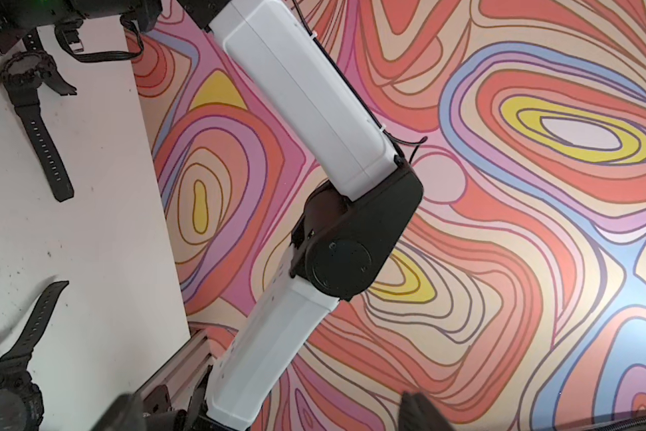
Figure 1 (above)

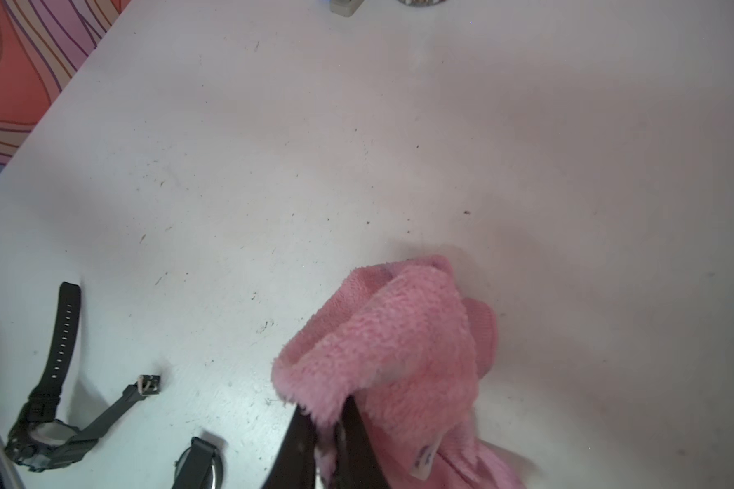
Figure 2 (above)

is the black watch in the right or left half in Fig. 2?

left

